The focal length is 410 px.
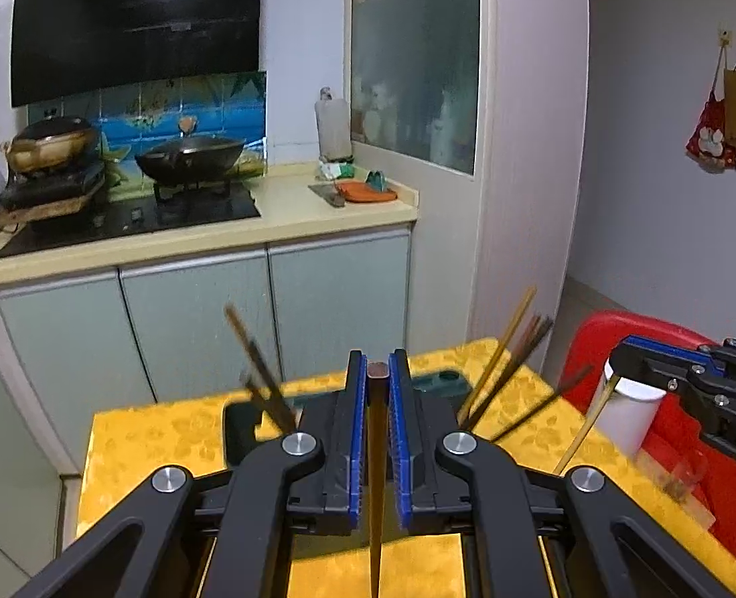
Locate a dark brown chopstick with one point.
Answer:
(374, 523)

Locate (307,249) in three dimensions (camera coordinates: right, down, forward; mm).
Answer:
(-148, -119, 990)

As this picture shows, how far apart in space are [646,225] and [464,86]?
1.525m

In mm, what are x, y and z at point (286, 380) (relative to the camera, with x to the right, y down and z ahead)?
(-230, 231, 1141)

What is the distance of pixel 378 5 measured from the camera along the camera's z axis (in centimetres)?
103.2

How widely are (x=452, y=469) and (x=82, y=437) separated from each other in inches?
50.50

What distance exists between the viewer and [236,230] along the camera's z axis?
903 mm

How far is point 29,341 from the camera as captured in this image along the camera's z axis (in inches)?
30.74

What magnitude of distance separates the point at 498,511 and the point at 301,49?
1513 mm

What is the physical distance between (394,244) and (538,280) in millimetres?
387

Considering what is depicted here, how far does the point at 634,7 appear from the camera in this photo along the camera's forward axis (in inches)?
52.32

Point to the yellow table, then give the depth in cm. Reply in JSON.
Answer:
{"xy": [159, 442], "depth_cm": 46.9}

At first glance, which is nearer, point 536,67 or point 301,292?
point 536,67

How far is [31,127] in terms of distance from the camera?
75.0 centimetres

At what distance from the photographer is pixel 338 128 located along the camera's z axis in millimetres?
1324

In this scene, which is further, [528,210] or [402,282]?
[402,282]

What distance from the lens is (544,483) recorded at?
7.3cm

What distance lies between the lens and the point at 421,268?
1.092 meters

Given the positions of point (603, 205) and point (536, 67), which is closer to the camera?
point (536, 67)
